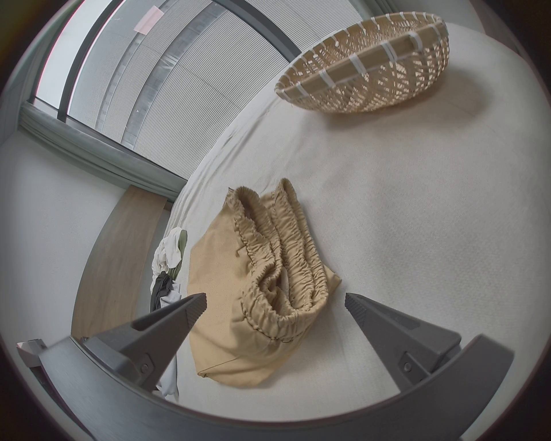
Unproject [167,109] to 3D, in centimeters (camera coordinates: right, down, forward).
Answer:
(-80.4, -83.6, 79.4)

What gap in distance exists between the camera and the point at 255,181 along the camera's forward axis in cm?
26.7

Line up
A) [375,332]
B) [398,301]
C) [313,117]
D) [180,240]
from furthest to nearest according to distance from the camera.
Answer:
1. [180,240]
2. [313,117]
3. [398,301]
4. [375,332]

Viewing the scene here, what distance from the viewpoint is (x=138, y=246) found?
81.3 centimetres

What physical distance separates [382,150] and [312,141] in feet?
0.34

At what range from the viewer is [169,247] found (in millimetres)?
488

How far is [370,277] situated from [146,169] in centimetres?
149.8

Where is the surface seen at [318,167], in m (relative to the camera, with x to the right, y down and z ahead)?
(0.052, -0.064, 0.167)

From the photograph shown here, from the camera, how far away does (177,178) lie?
3.716 ft

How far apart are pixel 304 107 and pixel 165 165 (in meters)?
1.42

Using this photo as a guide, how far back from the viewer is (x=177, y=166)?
111.9cm

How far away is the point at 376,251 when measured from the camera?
0.10m

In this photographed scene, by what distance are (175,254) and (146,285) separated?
62.4 centimetres

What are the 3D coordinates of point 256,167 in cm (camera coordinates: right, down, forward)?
(-3.5, -10.7, 28.5)

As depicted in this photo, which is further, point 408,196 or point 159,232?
point 159,232

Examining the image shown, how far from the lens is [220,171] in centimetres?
45.7

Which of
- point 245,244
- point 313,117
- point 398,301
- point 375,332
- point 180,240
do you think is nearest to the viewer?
point 375,332

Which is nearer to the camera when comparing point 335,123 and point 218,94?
point 335,123

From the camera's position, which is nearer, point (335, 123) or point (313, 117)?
point (335, 123)

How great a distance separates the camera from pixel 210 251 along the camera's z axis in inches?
8.77

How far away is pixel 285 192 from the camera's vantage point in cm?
15.1

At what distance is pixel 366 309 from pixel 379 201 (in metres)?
0.08

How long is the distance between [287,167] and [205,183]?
1.484ft
